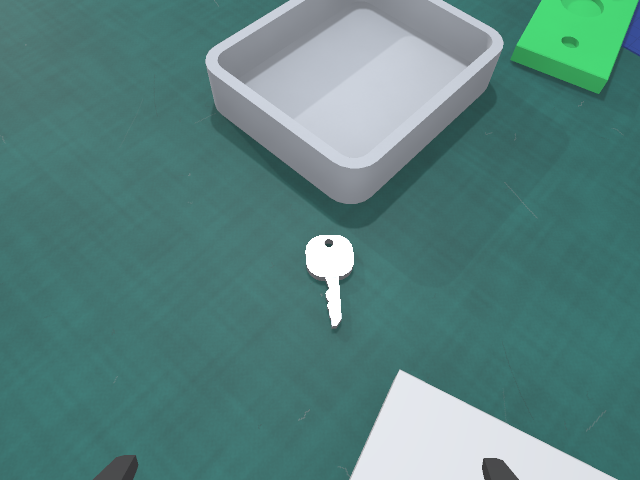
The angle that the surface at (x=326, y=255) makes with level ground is 0 deg.
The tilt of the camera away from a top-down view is 30 deg.
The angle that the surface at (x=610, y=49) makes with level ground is 0 deg.
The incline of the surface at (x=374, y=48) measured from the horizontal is 0 deg.
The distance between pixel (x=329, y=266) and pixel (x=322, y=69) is 5 in.
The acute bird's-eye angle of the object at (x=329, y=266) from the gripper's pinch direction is 85 deg.
